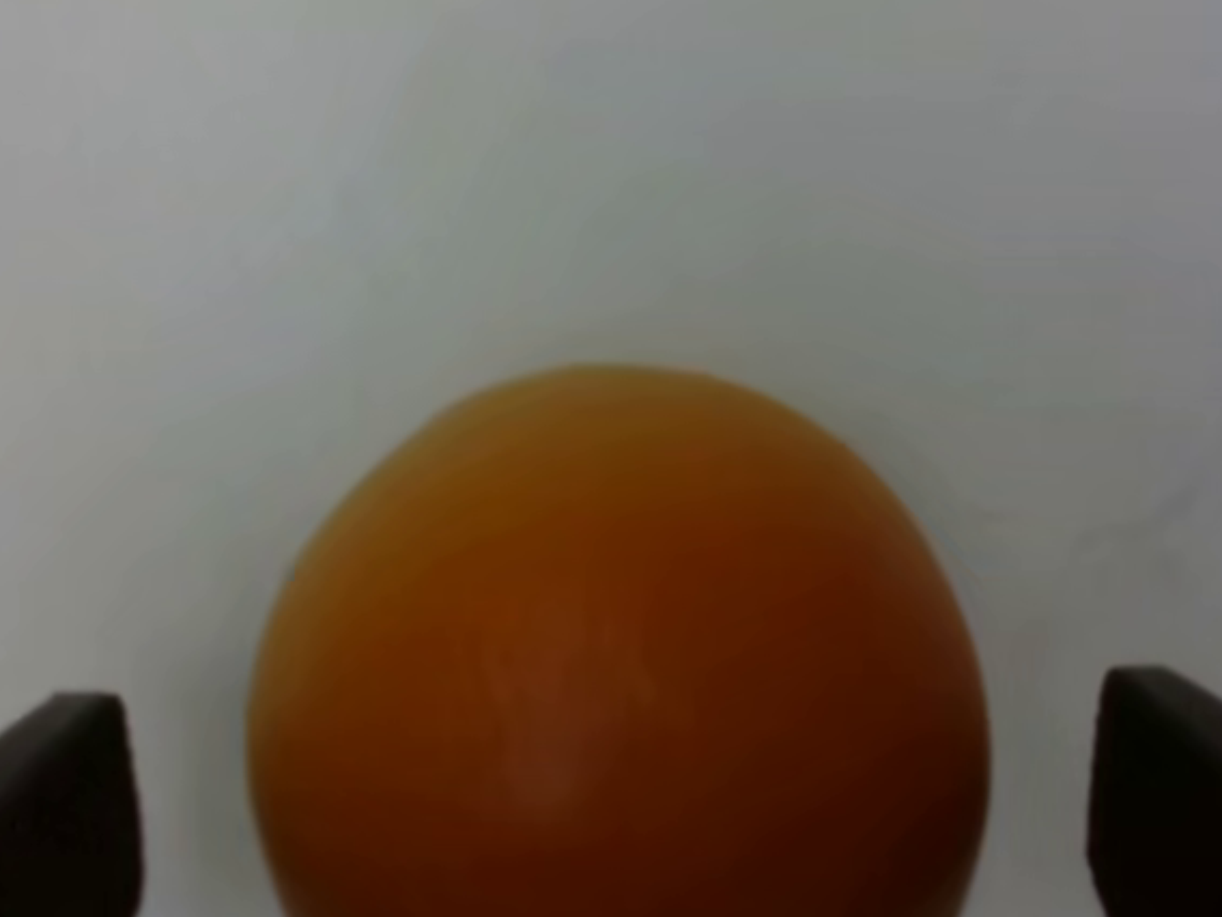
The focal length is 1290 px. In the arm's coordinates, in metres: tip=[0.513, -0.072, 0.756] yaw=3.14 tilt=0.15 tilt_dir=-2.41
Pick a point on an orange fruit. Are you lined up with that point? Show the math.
Orange fruit: at (603, 625)
Going straight down, the gripper lands at: (618, 750)
Offset right in the image ≈ -0.004 m
Offset up in the image ≈ 0.022 m
Image right, in the arm's axes = (cos(yaw), sin(yaw)) = (cos(3.14), sin(3.14)) = (-1.000, 0.002)
Image up, in the arm's axes = (-sin(yaw), cos(yaw)) = (-0.002, -1.000)
Move = offset right × image right + offset up × image up = -0.004 × (-1.000, 0.002) + 0.022 × (-0.002, -1.000) = (0.004, -0.022) m
New position = tip + move = (0.513, -0.072) + (0.004, -0.022) = (0.517, -0.094) m
Length of the move = √(0.004² + (-0.022)²) = 0.022 m
Lined up (within 0.02 m)? 0.022 ≥ 0.02, so no
